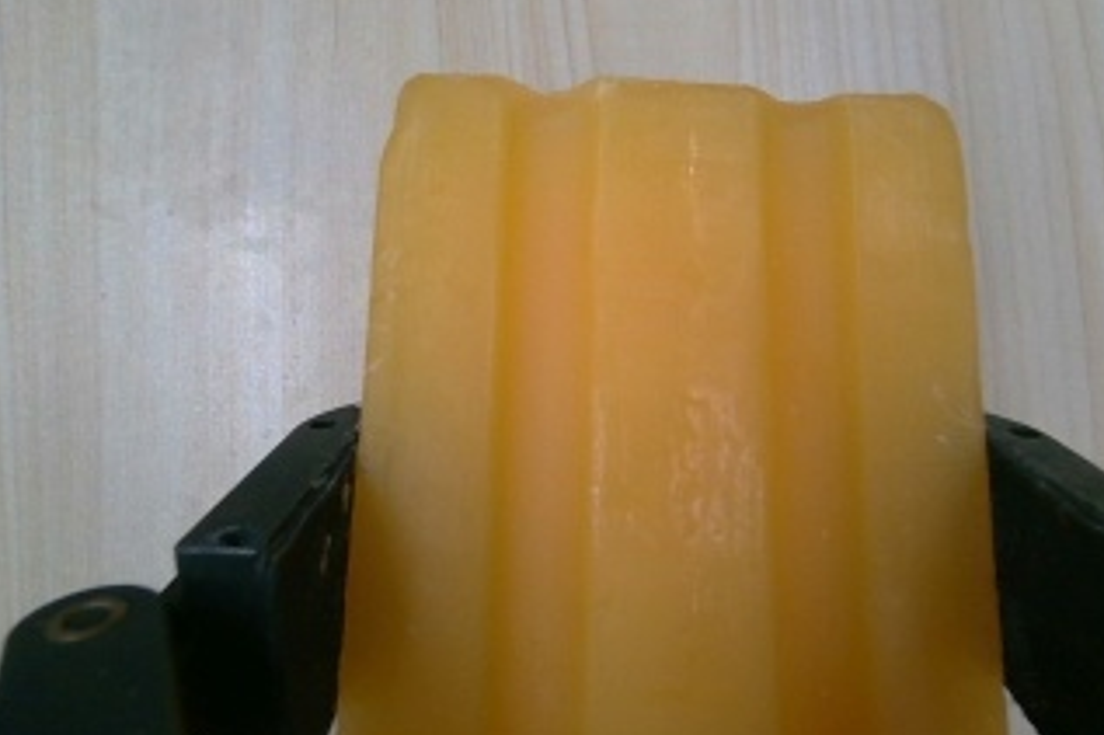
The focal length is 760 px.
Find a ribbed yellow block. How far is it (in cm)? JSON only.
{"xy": [673, 573], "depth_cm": 7.6}
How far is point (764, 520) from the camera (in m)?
0.079
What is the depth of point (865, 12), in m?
0.197
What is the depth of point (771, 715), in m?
0.076
